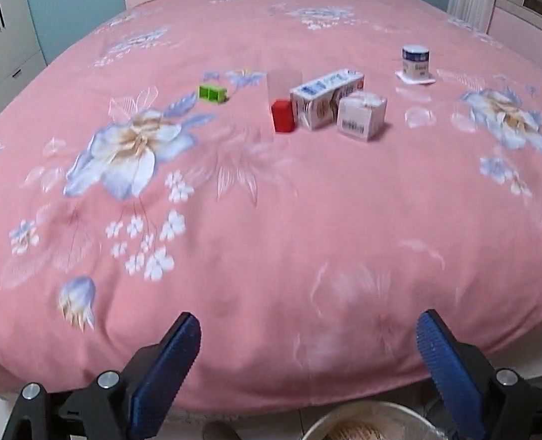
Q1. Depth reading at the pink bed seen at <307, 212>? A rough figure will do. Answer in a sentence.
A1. The camera sees the pink bed seen at <307, 212> at a depth of 28 cm.

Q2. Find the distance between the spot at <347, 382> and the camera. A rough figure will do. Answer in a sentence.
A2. Looking through the camera, the spot at <347, 382> is about 27 cm away.

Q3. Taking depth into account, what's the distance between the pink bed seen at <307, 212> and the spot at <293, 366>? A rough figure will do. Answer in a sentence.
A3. The spot at <293, 366> lies at a distance from the pink bed seen at <307, 212> of about 14 cm.

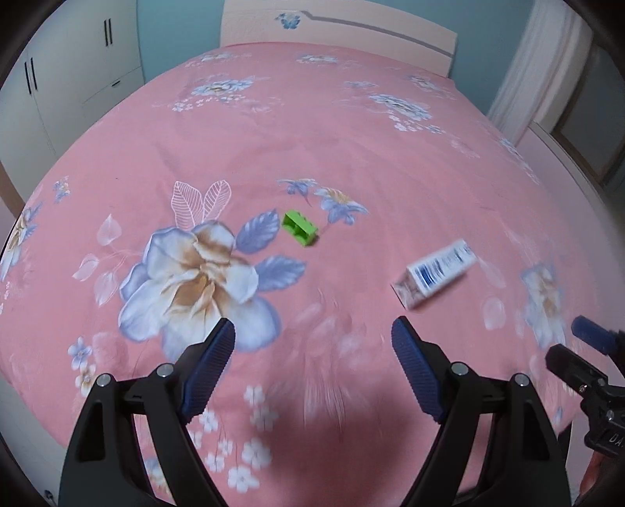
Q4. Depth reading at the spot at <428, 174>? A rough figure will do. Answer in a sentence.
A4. The camera sees the spot at <428, 174> at a depth of 43 cm.

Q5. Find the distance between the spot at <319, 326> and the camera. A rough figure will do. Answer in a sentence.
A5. Looking through the camera, the spot at <319, 326> is about 24 cm away.

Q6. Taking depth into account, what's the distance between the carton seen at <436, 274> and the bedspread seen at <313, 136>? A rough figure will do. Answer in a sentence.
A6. The bedspread seen at <313, 136> lies at a distance from the carton seen at <436, 274> of about 36 cm.

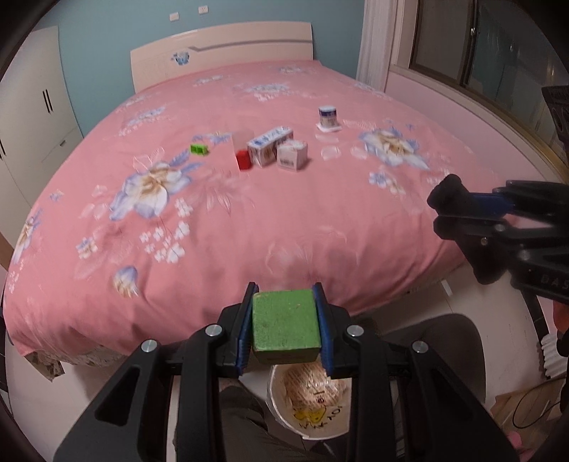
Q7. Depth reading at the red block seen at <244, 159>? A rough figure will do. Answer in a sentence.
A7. The camera sees the red block seen at <244, 159> at a depth of 41 cm.

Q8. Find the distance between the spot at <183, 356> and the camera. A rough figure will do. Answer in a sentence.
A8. Looking through the camera, the spot at <183, 356> is about 6 cm away.

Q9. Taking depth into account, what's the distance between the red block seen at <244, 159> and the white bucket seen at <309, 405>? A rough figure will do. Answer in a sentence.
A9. The white bucket seen at <309, 405> lies at a distance from the red block seen at <244, 159> of about 74 cm.

